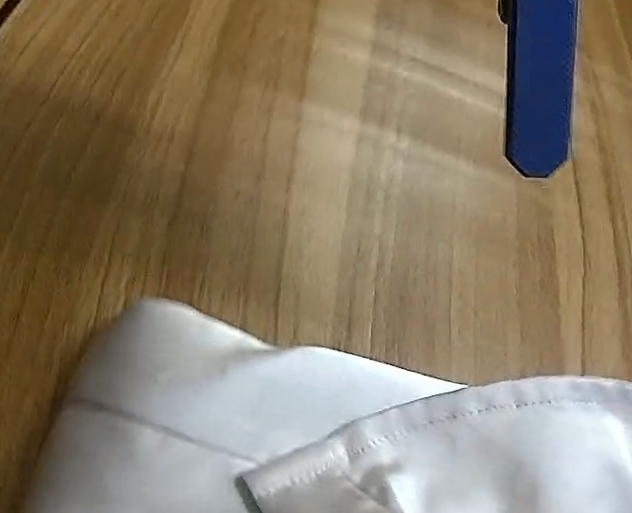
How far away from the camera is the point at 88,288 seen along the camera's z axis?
8.54 inches

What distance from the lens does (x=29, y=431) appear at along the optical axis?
0.612 feet

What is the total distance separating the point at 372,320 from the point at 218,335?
0.059 meters

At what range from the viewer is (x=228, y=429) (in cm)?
19.6

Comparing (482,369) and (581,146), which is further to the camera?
(581,146)

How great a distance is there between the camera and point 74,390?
0.628ft

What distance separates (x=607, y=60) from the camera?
15.98 inches

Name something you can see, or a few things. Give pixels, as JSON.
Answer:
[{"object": "shirt", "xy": [486, 450]}]

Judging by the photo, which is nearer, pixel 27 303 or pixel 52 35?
pixel 27 303

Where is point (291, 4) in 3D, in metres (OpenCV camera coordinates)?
(-0.014, -0.126, 0.327)

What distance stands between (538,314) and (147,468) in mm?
168

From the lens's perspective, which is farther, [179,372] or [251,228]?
[251,228]

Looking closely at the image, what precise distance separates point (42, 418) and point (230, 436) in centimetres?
5.7

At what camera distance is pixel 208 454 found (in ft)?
0.626

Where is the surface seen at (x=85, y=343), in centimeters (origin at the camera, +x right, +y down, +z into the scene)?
(-7.3, 2.5, 20.7)

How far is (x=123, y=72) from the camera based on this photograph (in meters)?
0.271

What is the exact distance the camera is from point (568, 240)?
29.9cm

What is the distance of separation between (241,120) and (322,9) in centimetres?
9.5
